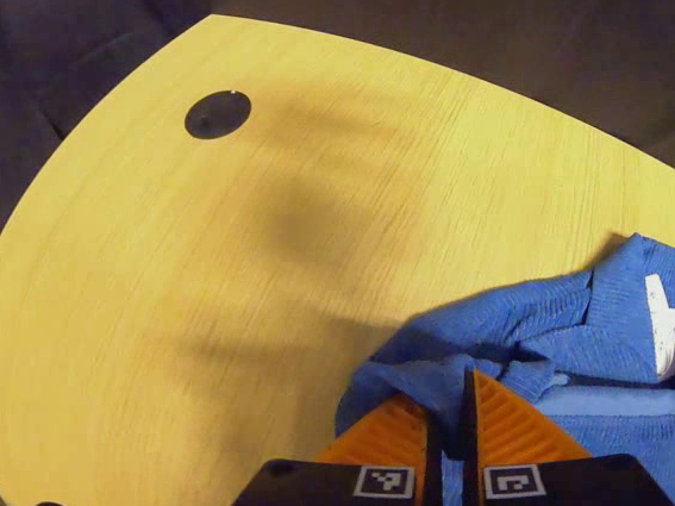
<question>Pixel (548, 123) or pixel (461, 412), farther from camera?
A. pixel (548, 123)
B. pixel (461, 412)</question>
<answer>A.</answer>
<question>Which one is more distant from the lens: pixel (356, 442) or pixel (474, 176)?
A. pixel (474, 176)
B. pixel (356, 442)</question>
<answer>A.</answer>
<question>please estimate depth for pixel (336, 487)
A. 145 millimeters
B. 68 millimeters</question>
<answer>B.</answer>
